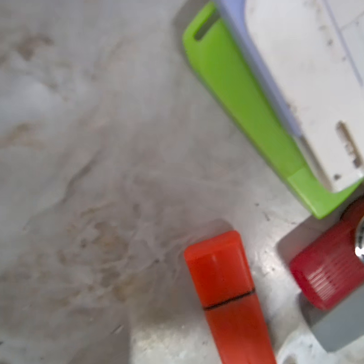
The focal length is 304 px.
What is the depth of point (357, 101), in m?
0.069
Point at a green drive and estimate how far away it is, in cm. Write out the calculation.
Pixel: (232, 95)
Endpoints: (190, 22), (339, 204)
Size in the image = √((339 - 190)² + (204 - 22)²) = 235 px
True size ≈ 5.5 cm
Depth = focal length · true size / size in the image = 304 · 5.5 / 235 = 7.1 cm
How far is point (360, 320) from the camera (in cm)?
9.6
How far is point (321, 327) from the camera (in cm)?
9.4
